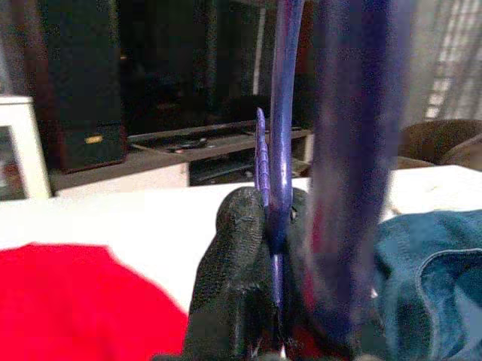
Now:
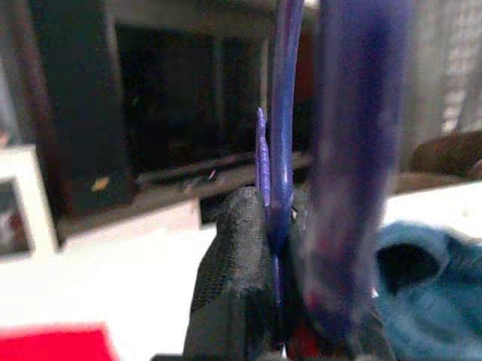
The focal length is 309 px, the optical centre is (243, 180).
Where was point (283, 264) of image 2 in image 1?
on the gripper
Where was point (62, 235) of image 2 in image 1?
[55, 186]
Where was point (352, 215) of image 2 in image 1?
on the gripper
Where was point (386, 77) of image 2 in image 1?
on the gripper
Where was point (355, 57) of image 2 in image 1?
on the gripper
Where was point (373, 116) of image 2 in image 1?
on the gripper
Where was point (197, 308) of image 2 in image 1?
on the gripper
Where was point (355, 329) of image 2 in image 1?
on the gripper
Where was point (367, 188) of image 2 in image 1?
on the gripper
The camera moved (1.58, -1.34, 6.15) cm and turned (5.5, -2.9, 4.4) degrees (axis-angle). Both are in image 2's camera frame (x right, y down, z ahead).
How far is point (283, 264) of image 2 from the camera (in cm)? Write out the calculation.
In image 1: it moves with the camera, so can't triangulate
Depth ≈ 6.5 cm
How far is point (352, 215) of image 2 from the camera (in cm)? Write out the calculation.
In image 1: it moves with the camera, so can't triangulate
Depth ≈ 5.5 cm
